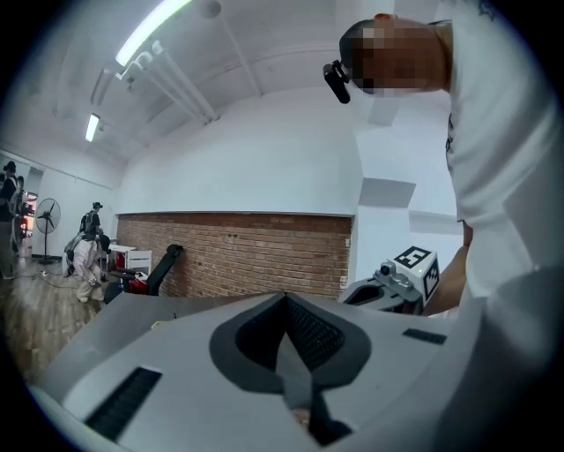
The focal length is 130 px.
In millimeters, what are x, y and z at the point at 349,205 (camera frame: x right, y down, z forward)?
(508, -162, 964)

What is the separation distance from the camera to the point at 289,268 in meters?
1.14

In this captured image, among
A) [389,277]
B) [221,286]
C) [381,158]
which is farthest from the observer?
[221,286]

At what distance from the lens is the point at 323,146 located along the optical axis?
107.1 cm

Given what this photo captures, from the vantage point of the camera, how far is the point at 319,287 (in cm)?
106.1

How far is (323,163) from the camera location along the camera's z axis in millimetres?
1050

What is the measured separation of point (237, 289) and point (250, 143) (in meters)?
1.51

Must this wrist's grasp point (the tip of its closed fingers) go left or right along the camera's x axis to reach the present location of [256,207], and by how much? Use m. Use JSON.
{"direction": "left", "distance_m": 0.249}

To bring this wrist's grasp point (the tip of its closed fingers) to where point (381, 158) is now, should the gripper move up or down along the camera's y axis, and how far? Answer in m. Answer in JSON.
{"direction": "up", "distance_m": 0.520}

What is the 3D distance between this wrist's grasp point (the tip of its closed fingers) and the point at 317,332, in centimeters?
4.6

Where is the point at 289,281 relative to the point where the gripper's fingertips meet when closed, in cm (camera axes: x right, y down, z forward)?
(4.2, 43.3, 101.3)

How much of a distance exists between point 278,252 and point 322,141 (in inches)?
43.38

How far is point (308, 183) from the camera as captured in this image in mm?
1056

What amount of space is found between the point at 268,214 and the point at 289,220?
21.4cm

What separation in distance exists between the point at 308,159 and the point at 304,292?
1167mm

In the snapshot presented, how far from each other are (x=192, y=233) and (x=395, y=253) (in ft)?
6.65

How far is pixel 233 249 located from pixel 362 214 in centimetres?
119.0

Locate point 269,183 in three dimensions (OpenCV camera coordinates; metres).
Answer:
(-0.128, -0.378, 1.133)

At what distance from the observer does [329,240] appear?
109.8cm

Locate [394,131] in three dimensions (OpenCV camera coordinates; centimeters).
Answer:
(87.0, -74.3, 73.3)

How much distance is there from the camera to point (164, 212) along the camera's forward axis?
1.48 meters

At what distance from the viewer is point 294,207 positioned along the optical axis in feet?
3.46

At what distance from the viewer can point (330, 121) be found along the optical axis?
109.5cm

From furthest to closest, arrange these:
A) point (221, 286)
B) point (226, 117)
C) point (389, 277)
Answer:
point (226, 117), point (221, 286), point (389, 277)

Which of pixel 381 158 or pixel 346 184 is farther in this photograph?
pixel 346 184

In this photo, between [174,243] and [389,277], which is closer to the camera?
[389,277]

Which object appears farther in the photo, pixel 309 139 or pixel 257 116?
pixel 257 116
